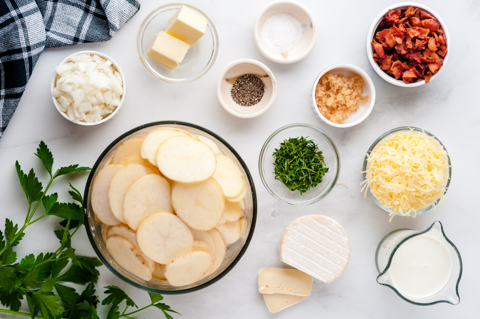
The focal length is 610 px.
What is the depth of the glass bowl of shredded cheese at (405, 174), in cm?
75.8
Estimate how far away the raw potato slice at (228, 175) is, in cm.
67.6
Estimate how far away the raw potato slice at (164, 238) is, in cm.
64.9
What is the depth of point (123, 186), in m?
0.645
